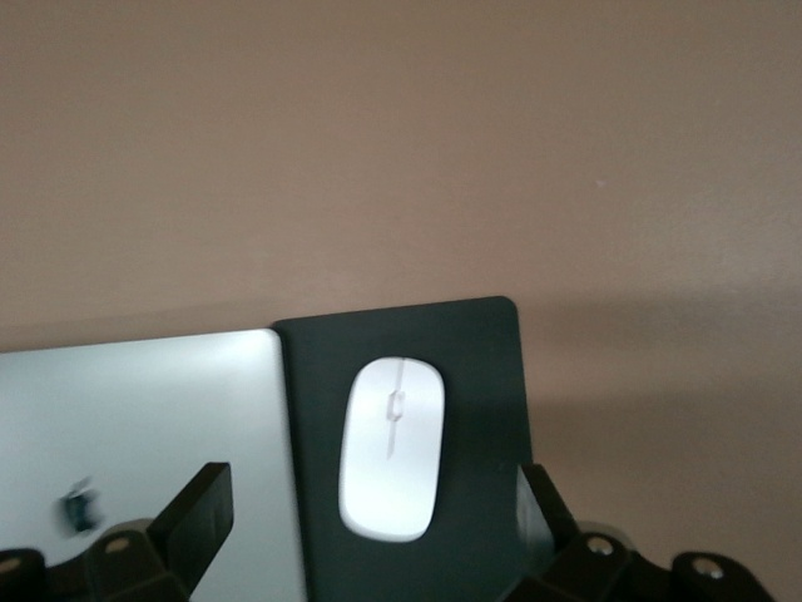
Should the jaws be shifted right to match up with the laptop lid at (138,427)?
no

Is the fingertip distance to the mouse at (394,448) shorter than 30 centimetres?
yes

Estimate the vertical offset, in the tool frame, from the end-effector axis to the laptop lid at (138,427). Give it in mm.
down: 30 millimetres

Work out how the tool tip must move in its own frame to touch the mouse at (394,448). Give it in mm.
right: 3 millimetres, down: 37 millimetres, forward: 133 millimetres

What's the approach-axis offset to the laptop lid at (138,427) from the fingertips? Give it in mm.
around 149 millimetres

